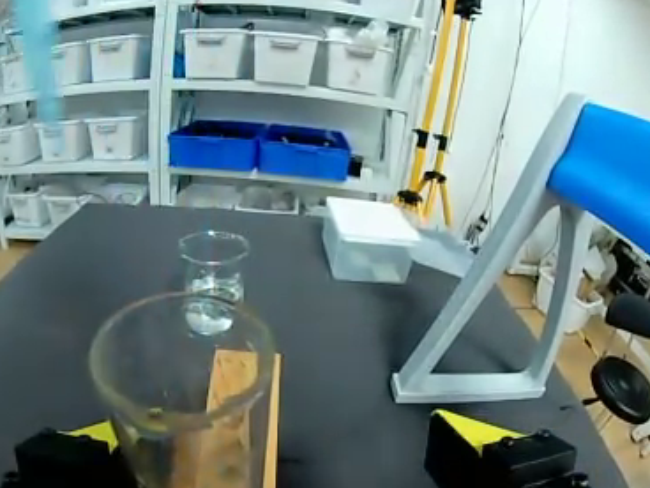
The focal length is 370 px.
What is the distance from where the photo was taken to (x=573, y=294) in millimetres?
260

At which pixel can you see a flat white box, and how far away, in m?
(373, 239), 0.447 m

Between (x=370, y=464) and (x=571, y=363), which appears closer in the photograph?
(x=370, y=464)

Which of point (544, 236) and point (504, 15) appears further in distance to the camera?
point (544, 236)

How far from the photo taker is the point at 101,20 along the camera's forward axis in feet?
5.18

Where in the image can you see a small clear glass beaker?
[214,262]

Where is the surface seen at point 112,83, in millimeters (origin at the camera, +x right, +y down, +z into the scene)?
(-994, -801, 1462)

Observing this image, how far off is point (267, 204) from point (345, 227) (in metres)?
1.65

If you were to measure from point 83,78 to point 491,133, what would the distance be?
2453 millimetres

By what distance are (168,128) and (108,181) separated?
65.4cm

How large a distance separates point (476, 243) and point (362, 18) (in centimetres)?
168.6

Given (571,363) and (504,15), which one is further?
(504,15)

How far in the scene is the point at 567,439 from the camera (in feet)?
0.86

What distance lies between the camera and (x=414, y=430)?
268 millimetres

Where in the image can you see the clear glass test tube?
(195, 457)

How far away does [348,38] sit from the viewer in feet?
4.75

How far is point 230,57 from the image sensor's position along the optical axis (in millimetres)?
1453

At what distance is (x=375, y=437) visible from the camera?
10.11 inches

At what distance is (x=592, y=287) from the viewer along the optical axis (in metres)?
1.79

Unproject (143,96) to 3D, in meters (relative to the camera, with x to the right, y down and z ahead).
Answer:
(-1.045, -0.904, 1.902)
